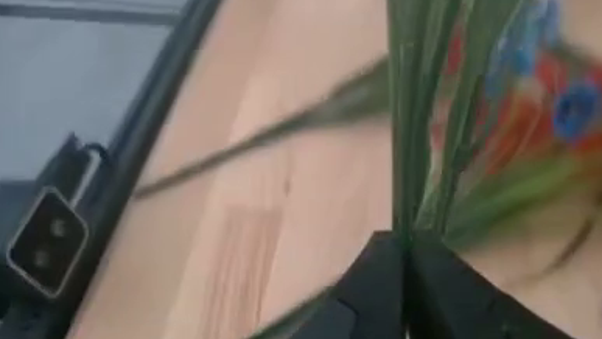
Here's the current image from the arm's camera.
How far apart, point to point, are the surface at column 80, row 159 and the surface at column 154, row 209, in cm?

4.9

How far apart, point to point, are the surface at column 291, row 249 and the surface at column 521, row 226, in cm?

12.9

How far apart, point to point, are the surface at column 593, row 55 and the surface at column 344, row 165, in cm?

21.2

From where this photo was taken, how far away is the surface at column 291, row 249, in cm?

28.0

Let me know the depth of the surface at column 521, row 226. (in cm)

27.2

